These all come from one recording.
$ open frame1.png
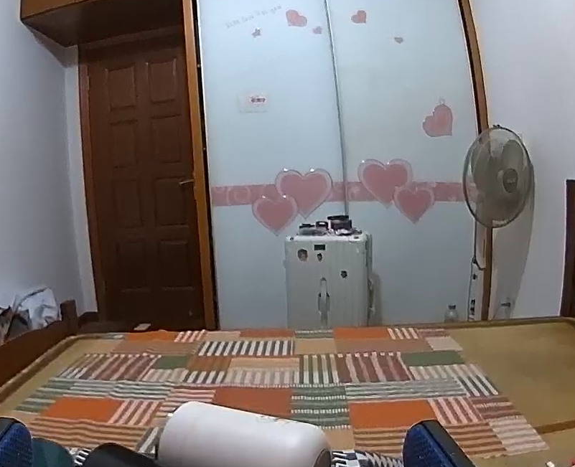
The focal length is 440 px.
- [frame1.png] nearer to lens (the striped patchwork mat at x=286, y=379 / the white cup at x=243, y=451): the white cup
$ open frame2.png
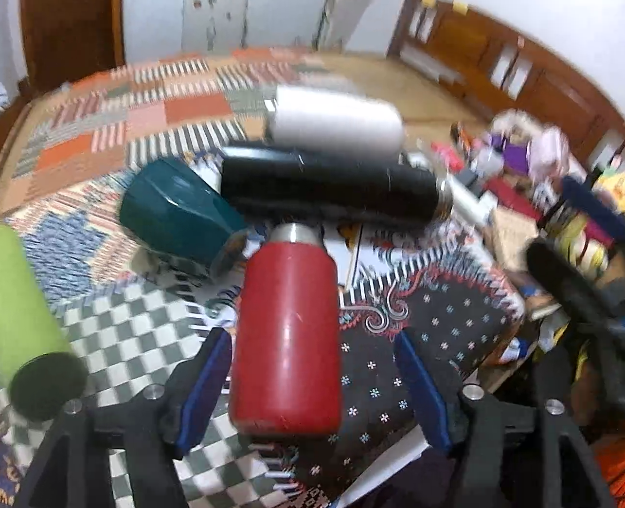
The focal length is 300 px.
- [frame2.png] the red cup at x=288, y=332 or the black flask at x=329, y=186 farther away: the black flask
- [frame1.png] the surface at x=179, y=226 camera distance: 285 cm
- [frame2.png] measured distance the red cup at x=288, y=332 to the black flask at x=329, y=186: 14 cm
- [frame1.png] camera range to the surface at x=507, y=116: 199 cm
